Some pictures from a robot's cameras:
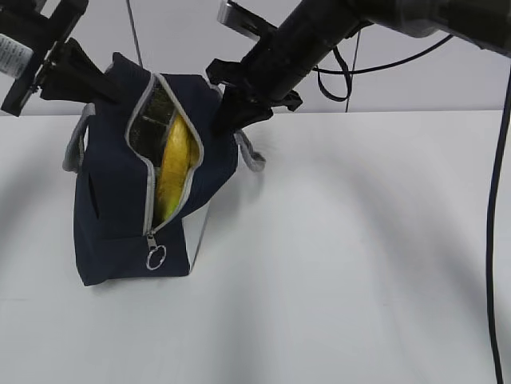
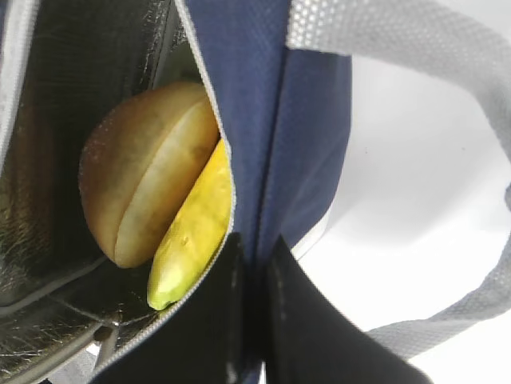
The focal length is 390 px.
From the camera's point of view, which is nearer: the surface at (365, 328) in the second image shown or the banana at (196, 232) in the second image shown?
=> The nearer one is the banana at (196, 232) in the second image shown.
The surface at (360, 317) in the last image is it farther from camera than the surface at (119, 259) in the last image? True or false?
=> True
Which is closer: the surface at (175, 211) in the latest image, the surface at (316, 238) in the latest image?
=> The surface at (175, 211) in the latest image is closer.
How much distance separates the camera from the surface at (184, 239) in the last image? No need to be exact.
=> Around 8 in.
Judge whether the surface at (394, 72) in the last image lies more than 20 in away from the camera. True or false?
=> False
